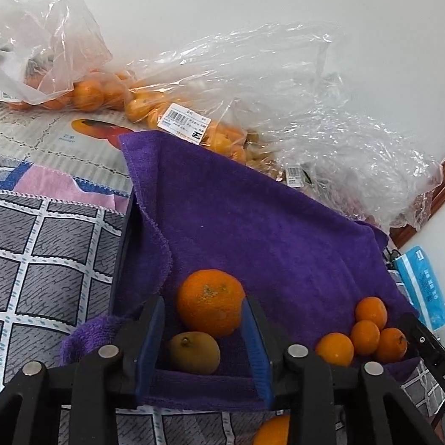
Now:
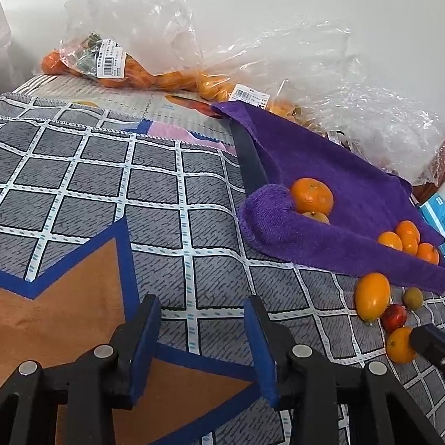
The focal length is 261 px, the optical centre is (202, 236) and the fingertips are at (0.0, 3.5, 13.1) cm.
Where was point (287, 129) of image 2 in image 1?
[220, 173]
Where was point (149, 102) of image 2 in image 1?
[45, 132]
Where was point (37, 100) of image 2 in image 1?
out of view
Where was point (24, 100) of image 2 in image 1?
out of view
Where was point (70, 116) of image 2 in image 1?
out of view
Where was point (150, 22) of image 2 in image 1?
[39, 32]
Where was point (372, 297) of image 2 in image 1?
out of view
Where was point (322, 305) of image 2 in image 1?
out of view
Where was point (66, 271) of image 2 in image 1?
out of view
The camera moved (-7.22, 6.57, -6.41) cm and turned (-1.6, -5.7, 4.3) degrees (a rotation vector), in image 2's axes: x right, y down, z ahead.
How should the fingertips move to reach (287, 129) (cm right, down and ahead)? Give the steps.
Same point in image 1: (220, 173)
Lens distortion: too large to triangulate
Estimated depth ≈ 30.3 cm
Right of the camera ≈ 11.0 cm
Down from the camera ≈ -13.7 cm
Offset = (right, down, depth) − fingertips = (11.0, -13.7, 30.3) − (0.0, 3.5, 13.1) = (11.0, -17.2, 17.2) cm
If I closed now, would that point be between the fingertips? no
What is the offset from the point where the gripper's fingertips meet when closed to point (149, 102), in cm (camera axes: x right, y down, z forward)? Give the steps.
Same point in image 1: (45, 132)
Lens distortion: too large to triangulate
Estimated depth ≈ 27.9 cm
Right of the camera ≈ -6.4 cm
Down from the camera ≈ -16.1 cm
Offset = (right, down, depth) − fingertips = (-6.4, -16.1, 27.9) − (0.0, 3.5, 13.1) = (-6.4, -19.6, 14.8) cm
If I closed now, would that point be between the fingertips? no
